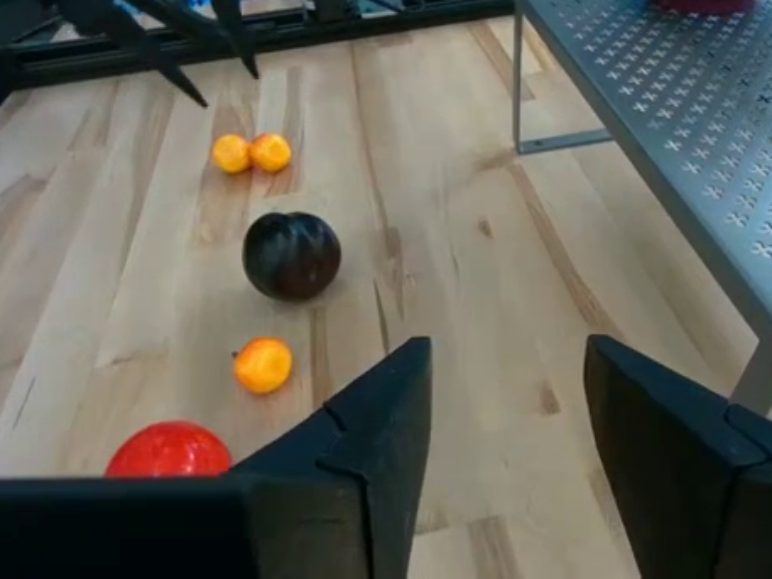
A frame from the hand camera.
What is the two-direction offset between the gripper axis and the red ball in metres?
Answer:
Left: 0.145 meters, then down: 0.106 meters
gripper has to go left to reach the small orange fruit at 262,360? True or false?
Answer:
True
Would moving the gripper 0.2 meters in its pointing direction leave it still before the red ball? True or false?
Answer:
False
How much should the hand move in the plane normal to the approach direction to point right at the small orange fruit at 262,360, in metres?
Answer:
Left: 0.124 meters, then down: 0.095 meters
